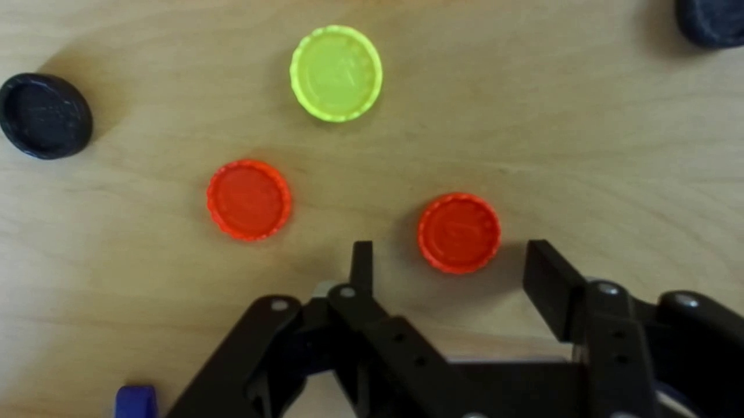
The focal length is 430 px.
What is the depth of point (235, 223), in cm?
16.9
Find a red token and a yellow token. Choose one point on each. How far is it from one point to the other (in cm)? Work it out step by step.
Red token: at (460, 233), depth ≈ 16.6 cm
Yellow token: at (336, 73), depth ≈ 15.2 cm
Gap in the image plane ≈ 7.4 cm
Depth gap = 16.6 − 15.2 = 1.4 cm
Straight-line distance = √(gap in the image plane² + depth gap²) = √(7.4² + 1.4²) = 7.5 cm
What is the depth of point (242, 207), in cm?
16.7
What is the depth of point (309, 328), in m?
0.114
